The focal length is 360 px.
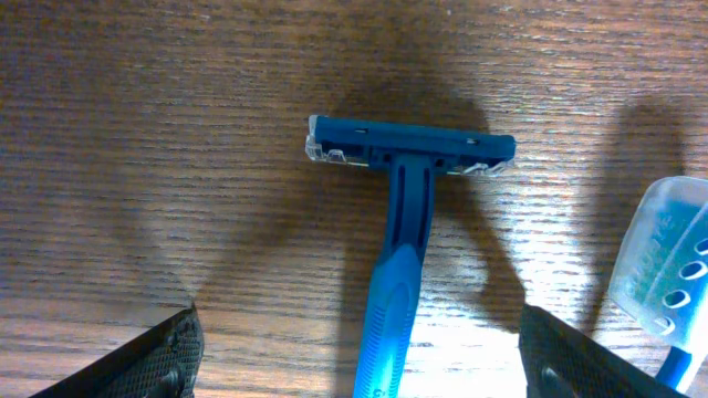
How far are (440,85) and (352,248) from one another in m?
0.044

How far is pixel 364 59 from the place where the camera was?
0.077 meters

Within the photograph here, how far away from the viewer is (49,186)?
8.4 centimetres

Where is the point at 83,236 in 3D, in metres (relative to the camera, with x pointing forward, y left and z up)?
(0.088, 0.066, -0.010)

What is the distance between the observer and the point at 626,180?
0.087 metres

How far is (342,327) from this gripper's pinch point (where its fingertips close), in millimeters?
5

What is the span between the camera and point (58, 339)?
98 millimetres

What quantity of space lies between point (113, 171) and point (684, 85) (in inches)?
5.22

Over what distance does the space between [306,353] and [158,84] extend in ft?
0.258

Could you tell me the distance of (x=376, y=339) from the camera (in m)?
0.080

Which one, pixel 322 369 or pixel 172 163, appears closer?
pixel 172 163

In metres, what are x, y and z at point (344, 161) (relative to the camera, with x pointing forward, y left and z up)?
(0.080, 0.001, 0.008)

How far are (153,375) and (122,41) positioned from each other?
0.070 metres

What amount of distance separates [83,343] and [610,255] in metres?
0.145

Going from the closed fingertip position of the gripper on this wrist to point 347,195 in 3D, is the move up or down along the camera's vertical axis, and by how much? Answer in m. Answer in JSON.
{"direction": "up", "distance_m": 0.035}

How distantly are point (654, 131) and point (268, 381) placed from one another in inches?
4.73

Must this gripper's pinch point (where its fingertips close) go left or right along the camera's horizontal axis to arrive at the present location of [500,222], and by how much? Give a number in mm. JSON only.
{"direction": "right", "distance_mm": 38}

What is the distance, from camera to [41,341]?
3.85 inches

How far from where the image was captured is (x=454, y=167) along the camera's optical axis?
0.252 ft

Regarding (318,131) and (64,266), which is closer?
(318,131)

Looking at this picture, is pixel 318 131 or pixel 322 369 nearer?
pixel 318 131

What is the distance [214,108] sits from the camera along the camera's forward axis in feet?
0.261

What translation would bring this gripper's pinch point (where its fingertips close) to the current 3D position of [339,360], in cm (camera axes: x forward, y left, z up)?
(0.8, 0.3, -1.2)

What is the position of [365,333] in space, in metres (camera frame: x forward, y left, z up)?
(0.082, -0.003, -0.031)

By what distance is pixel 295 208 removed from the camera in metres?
0.087
